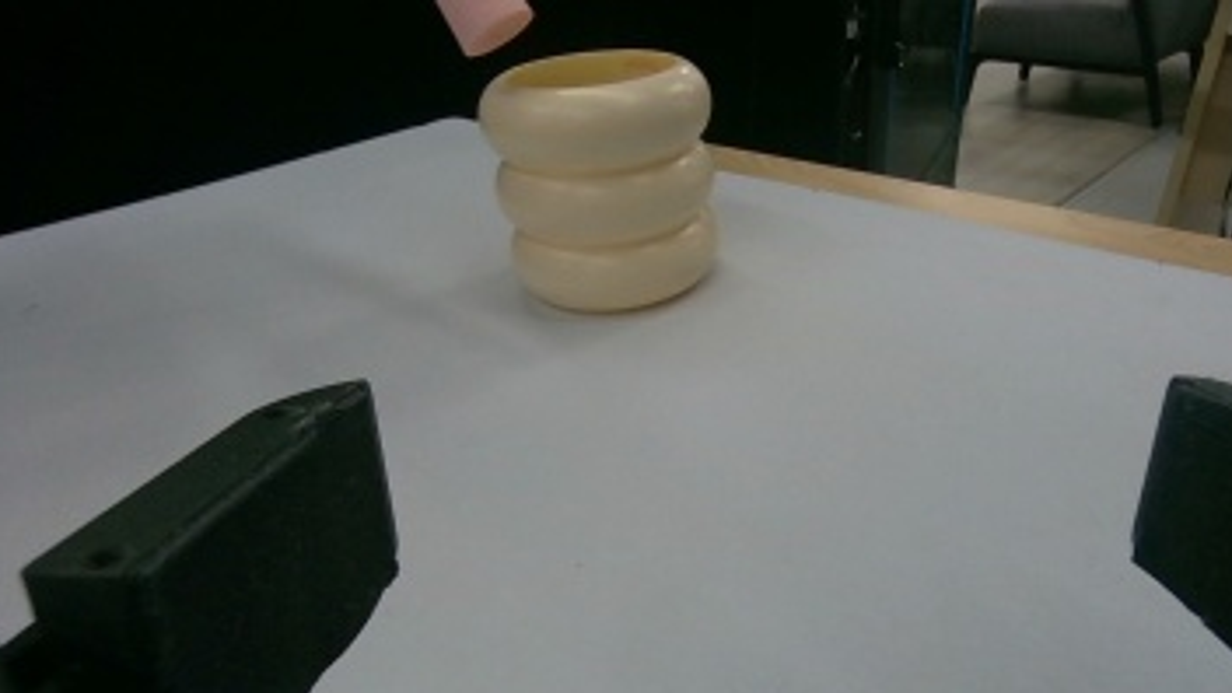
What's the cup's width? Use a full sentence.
The cup is roughly 9.5 centimeters across.

